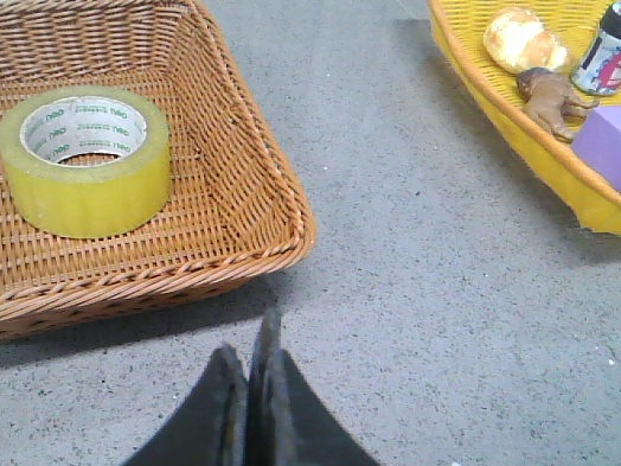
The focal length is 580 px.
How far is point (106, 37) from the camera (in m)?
0.526
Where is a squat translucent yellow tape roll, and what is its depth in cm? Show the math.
Location: (102, 200)
Edge pixels: (4, 171), (168, 153)
Size in pixels = sqrt((168 - 4)^2 + (171 - 153)^2) = 165 px
Real size: about 10.2 cm
Distance from the camera = focal length * real size / size in pixels = 580 * 10.2 / 165 = 35.9 cm
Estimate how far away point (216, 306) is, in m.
0.378
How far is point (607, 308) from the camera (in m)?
0.403
